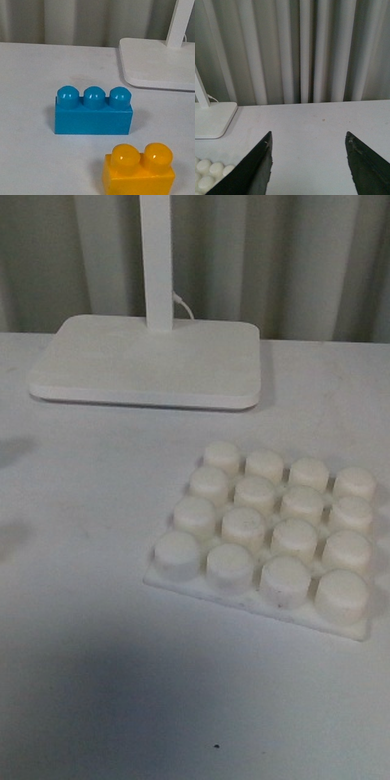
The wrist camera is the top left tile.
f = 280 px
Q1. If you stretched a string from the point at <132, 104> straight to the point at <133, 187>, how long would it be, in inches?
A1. I'd say 6.7in.

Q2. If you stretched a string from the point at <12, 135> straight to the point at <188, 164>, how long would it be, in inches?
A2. I'd say 8.5in.

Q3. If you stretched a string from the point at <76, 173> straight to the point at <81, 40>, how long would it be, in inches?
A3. I'd say 15.9in.

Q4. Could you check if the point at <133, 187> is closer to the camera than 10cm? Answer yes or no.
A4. No

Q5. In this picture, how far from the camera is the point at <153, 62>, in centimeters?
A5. The point at <153, 62> sits about 50.2cm away.

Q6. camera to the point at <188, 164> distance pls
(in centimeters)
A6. The camera is 33.5cm from the point at <188, 164>.

